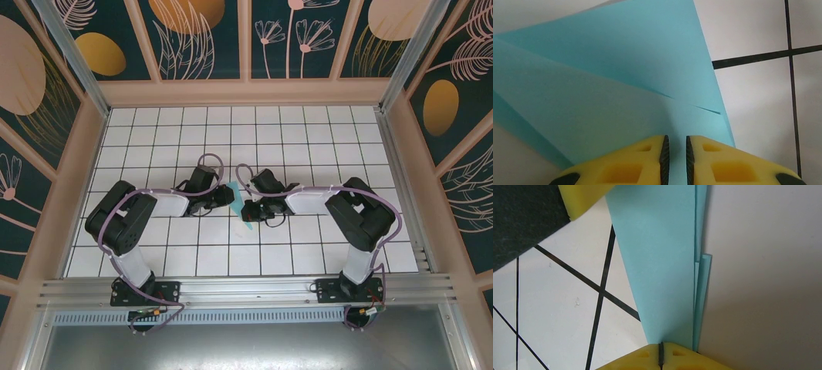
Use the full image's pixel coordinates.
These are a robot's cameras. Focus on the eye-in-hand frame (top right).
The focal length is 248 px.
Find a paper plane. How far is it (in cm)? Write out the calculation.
Pixel: (619, 67)
Edges: (511, 132), (718, 87)
Span in pixels = √((718 - 511)² + (132 - 87)²) = 212 px
Physical span ≈ 8.0 cm
Distance = focal length · physical span / span in pixels = 248 · 8.0 / 212 = 9.4 cm
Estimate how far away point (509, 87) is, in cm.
6.9
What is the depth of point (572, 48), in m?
0.079
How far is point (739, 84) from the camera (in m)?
0.123
